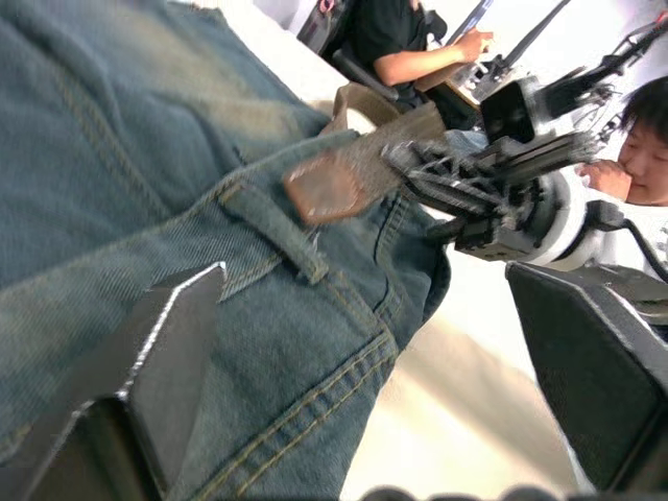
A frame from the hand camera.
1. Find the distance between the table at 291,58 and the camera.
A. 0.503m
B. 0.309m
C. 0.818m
A
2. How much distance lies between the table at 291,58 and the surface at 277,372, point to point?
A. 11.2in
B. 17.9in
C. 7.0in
B
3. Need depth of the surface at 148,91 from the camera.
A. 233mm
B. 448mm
A
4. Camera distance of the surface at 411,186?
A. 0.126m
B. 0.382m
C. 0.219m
C
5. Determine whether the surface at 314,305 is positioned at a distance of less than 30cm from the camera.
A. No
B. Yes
B
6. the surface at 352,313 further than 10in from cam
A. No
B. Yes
A
